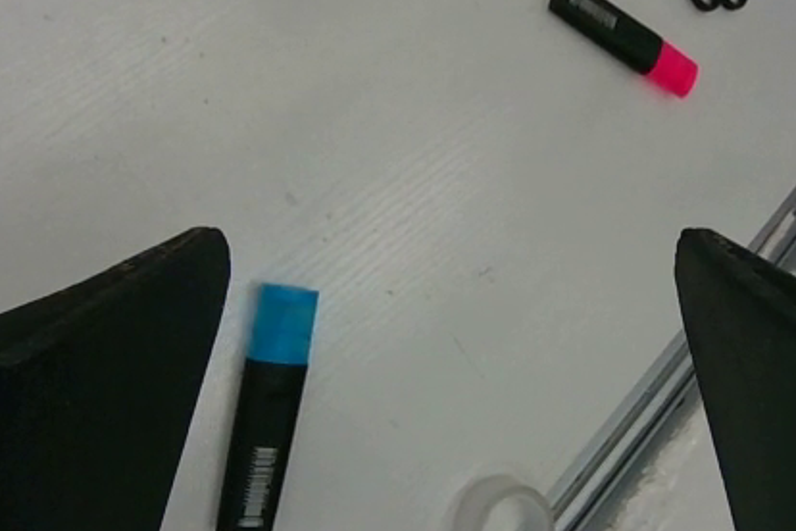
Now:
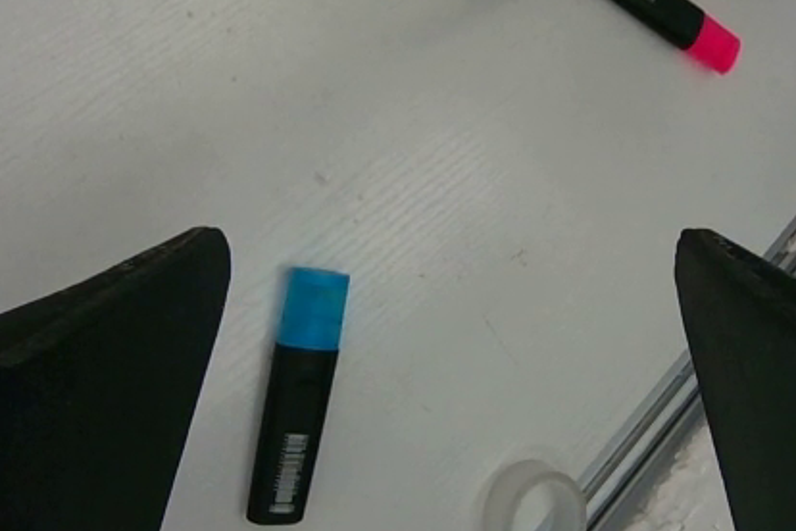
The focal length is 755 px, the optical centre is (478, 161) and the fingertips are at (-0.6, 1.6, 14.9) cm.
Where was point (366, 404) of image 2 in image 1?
[334, 419]
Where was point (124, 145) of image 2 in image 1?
[98, 164]
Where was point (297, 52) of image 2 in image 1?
[268, 76]
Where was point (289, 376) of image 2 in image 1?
[259, 390]
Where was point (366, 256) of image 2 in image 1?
[335, 273]
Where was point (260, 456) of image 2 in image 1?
[229, 470]
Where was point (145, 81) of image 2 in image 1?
[119, 103]
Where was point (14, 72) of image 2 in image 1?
out of view
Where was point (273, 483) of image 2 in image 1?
[243, 497]
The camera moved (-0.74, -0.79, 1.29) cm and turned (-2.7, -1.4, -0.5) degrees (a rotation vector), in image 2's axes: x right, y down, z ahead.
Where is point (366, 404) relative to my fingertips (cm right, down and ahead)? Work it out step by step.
Same point in image 1: (334, 419)
Lens distortion: small
Corrected for the turn = (334, 419) rotated by (2.7, 1.4, 0.5) degrees = (353, 378)
Disparity in y = 378 - 404 = -26 px
Pixels from centre = 378 - 161 = 217 px
Depth = (focal length * move down - pixels from centre * move ahead) / disparity = (755 * (-0.79) - 217 * 1.29) / (-26) = (-596.45 - 279.93) / (-26) = -876.38 / (-26) = 33.7 cm
Right of the camera = (x - centre x) * depth / focal length = (366 - 478) * 33.7 / 755 = -5.0 cm
Down from the camera = (y - centre y) * depth / focal length = (404 - 161) * 33.7 / 755 = 10.8 cm
Offset = (right, down, depth) - fingertips = (-5.0, 10.8, 33.7) - (-0.6, 1.6, 14.9) = (-4.4, 9.2, 18.8) cm
Would closing now pinch that exact spot? no
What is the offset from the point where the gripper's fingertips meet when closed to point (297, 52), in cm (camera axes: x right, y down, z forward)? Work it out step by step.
Same point in image 1: (268, 76)
Lens distortion: small
Corrected for the turn = (268, 76) rotated by (2.7, 1.4, 0.5) degrees = (287, 39)
Disparity in y = 39 - 52 = -13 px
Pixels from centre = 39 - 161 = -122 px
Depth = (focal length * move down - pixels from centre * move ahead) / disparity = (755 * (-0.79) - (-122) * 1.29) / (-13) = (-596.45 - (-157.38)) / (-13) = -439.07 / (-13) = 33.8 cm
Right of the camera = (x - centre x) * depth / focal length = (297 - 478) * 33.8 / 755 = -8.1 cm
Down from the camera = (y - centre y) * depth / focal length = (52 - 161) * 33.8 / 755 = -4.9 cm
Offset = (right, down, depth) - fingertips = (-8.1, -4.9, 33.8) - (-0.6, 1.6, 14.9) = (-7.5, -6.5, 18.9) cm
Would closing now pinch that exact spot? no
